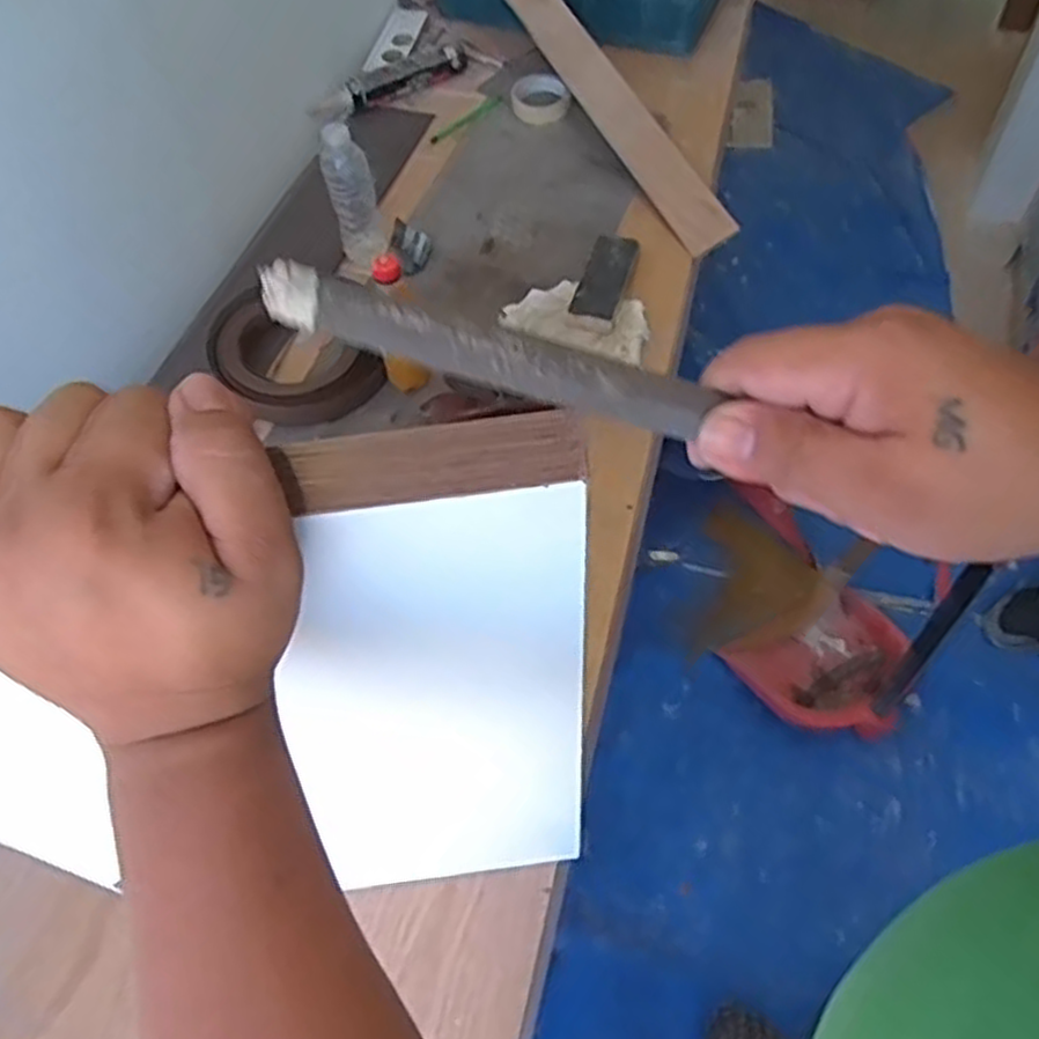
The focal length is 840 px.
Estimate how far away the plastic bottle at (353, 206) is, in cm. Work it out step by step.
Opposite edges: (328, 123), (369, 270)
Real size ≈ 20.0 cm
Size in pixels = √((369 − 328)² + (270 − 123)²) = 153 px
Distance = focal length × real size / size in pixels = 840 × 20.0 / 153 = 109.8 cm
